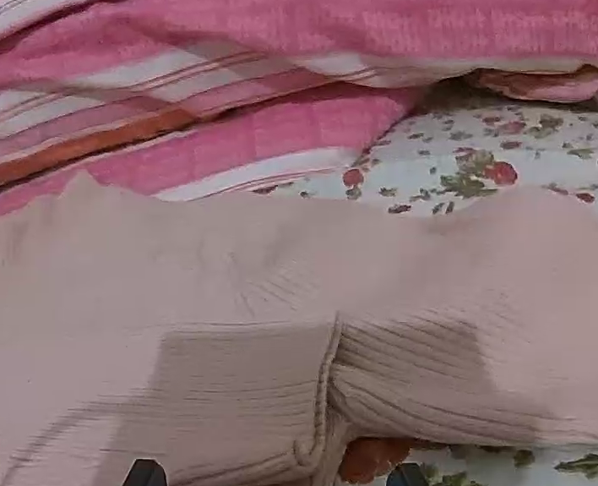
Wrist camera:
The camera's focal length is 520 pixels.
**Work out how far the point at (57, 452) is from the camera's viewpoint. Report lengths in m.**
about 0.148 meters

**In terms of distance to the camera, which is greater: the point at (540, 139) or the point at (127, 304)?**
the point at (540, 139)

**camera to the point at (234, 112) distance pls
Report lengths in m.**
about 0.352 meters

